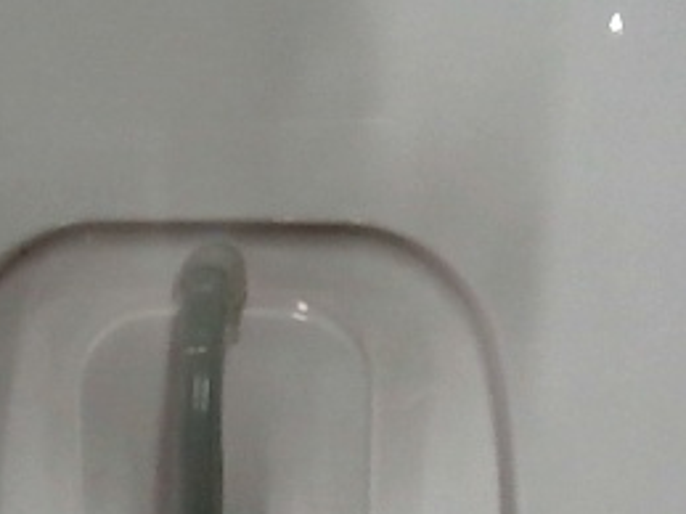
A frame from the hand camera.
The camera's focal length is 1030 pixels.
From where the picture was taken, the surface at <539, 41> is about 158 mm away.
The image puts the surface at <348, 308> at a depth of 163 mm.
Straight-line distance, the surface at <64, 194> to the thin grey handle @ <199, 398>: 38 mm.
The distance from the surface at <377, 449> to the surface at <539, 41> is 68 mm.
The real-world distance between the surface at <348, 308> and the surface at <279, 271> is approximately 12 mm.
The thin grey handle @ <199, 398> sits 155 mm from the camera.
